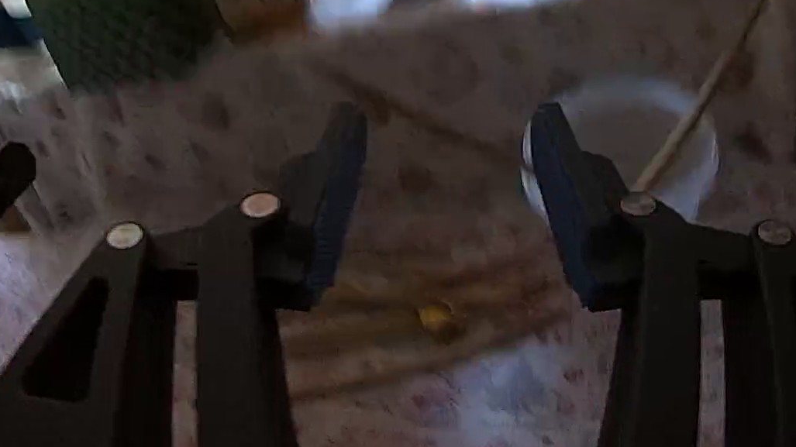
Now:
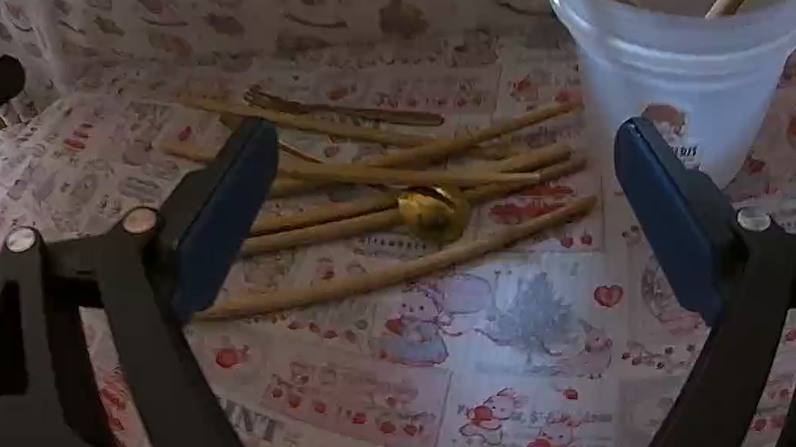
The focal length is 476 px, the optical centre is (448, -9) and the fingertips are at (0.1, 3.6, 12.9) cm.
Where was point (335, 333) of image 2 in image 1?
[374, 407]
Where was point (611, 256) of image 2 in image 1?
[575, 349]
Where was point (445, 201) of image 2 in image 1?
[453, 311]
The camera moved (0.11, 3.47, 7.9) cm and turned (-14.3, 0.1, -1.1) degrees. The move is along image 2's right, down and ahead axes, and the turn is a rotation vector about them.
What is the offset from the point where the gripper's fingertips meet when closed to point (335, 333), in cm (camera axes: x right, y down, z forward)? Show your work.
In image 1: (374, 407)
Lens distortion: too large to triangulate
Estimated depth ≈ 15.0 cm
Right of the camera ≈ -4.5 cm
Down from the camera ≈ 13.7 cm
From the fingertips = (right, down, depth) - fingertips = (-4.5, 13.7, 15.0) - (0.1, 3.6, 12.9) = (-4.6, 10.1, 2.1) cm
Would the fingertips close on that exact spot? no
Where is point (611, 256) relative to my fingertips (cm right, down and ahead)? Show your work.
In image 1: (575, 349)
Lens distortion: too large to triangulate
Estimated depth ≈ 15.5 cm
Right of the camera ≈ 6.3 cm
Down from the camera ≈ 10.2 cm
From the fingertips = (right, down, depth) - fingertips = (6.3, 10.2, 15.5) - (0.1, 3.6, 12.9) = (6.2, 6.6, 2.6) cm
Would the fingertips close on that exact spot? no
